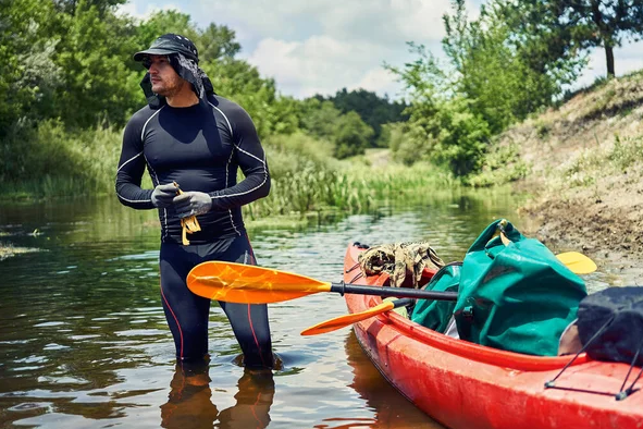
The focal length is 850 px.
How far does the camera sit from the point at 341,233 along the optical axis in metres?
15.0

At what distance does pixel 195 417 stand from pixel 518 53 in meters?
37.2

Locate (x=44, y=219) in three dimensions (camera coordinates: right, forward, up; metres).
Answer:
(-6.16, 18.83, -0.11)

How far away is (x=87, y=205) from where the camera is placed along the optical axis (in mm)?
23613

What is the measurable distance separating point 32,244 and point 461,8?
3353 cm

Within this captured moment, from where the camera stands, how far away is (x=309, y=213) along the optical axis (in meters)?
18.6

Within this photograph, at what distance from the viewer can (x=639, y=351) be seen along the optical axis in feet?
11.2

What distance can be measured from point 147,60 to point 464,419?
2707 millimetres

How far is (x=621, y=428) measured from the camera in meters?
3.30

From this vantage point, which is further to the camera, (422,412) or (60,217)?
(60,217)

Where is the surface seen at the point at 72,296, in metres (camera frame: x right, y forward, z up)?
(-2.66, 9.05, -0.88)

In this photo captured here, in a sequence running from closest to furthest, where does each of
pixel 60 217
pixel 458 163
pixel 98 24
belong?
pixel 60 217
pixel 458 163
pixel 98 24

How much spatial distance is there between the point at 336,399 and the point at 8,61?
23.4 meters

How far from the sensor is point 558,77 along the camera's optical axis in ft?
126

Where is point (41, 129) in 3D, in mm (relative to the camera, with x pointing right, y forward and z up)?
(-9949, 30190, 3039)

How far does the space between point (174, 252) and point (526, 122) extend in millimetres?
33192

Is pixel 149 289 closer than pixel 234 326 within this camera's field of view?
No

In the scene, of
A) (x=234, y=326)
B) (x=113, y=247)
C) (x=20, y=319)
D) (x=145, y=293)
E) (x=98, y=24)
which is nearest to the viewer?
(x=234, y=326)

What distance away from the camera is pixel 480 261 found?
4.80m

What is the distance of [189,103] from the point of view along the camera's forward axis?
197 inches

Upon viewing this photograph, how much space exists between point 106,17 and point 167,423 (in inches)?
1989

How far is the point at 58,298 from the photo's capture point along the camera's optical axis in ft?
29.2

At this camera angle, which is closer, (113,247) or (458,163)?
(113,247)
